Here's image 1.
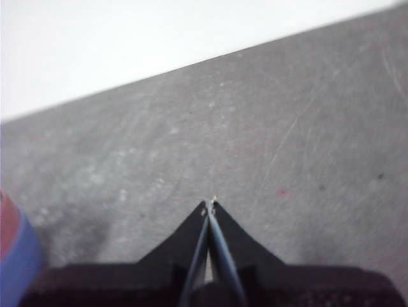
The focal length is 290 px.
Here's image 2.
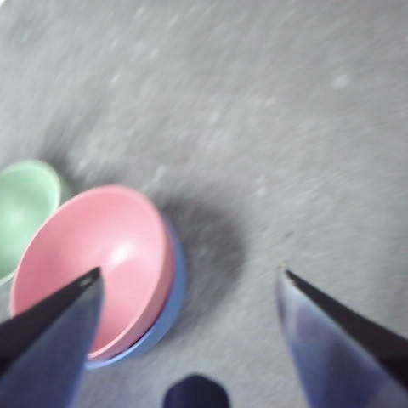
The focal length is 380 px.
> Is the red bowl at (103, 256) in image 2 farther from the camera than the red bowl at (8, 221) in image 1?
Yes
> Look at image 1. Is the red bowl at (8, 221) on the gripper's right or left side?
left
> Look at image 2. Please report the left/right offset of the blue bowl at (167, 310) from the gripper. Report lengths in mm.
17 to the left
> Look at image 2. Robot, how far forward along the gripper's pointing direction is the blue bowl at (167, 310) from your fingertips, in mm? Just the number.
134
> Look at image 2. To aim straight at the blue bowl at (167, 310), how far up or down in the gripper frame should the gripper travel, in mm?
115 down
